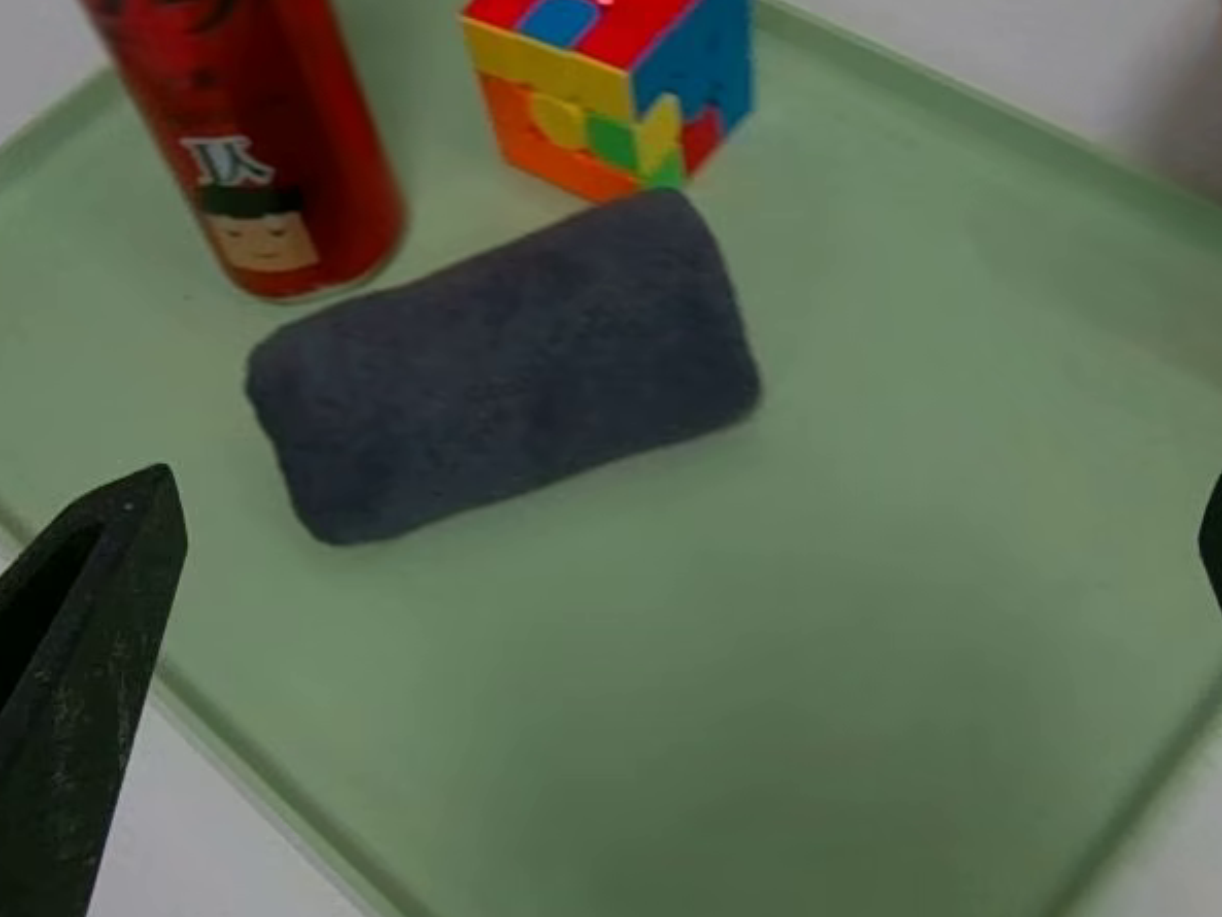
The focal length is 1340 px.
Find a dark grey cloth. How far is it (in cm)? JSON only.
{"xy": [538, 363], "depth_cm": 31.0}
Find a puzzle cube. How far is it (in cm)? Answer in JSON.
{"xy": [613, 17], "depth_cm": 33.9}
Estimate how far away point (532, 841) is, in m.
0.297
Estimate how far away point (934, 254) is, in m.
0.359
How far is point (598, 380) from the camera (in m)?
0.312
